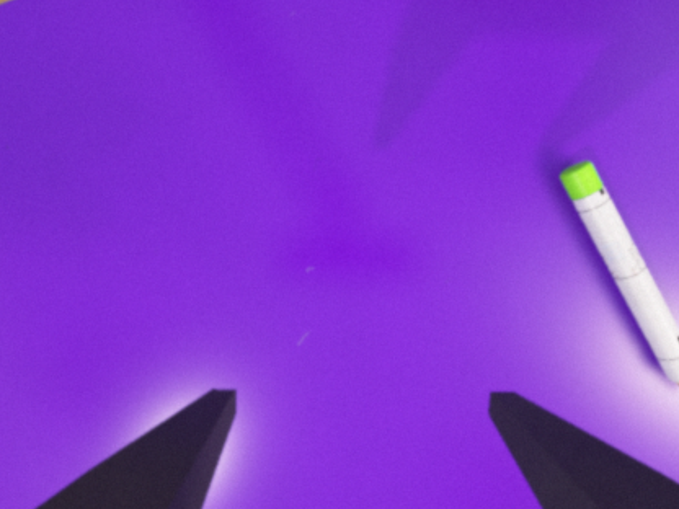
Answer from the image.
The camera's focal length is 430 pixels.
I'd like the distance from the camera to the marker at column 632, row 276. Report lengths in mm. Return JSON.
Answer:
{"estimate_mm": 219}
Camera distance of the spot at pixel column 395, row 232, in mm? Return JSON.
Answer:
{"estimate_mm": 231}
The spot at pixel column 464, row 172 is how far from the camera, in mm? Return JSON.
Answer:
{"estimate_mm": 227}
